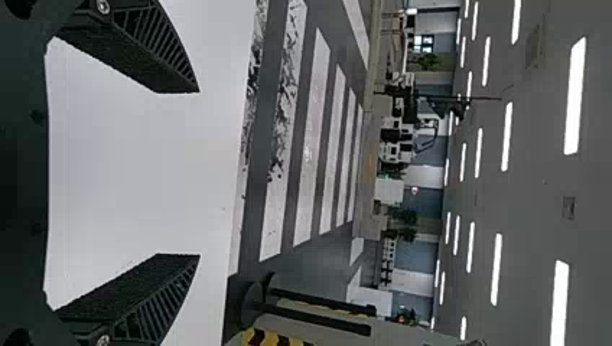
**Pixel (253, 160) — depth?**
Roughly 2.181 m.

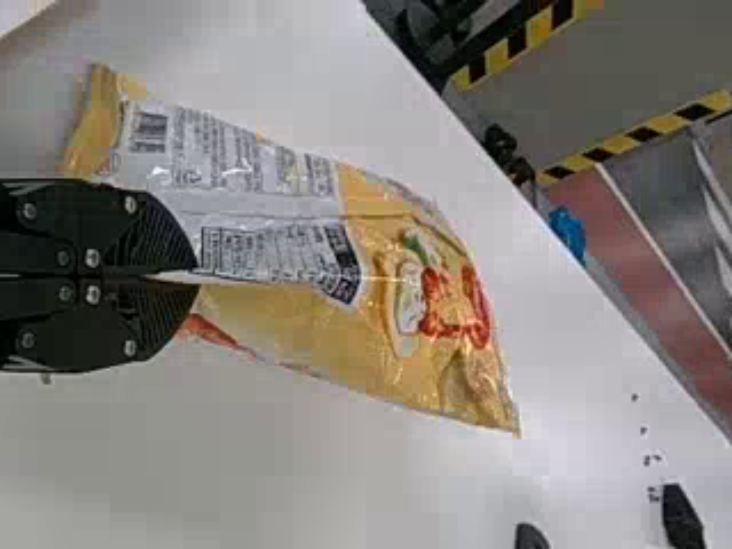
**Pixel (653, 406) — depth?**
Roughly 0.687 m.

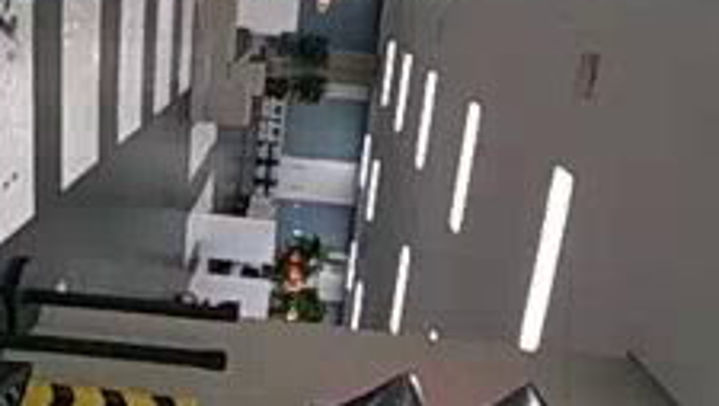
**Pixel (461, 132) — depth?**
Roughly 7.069 m.

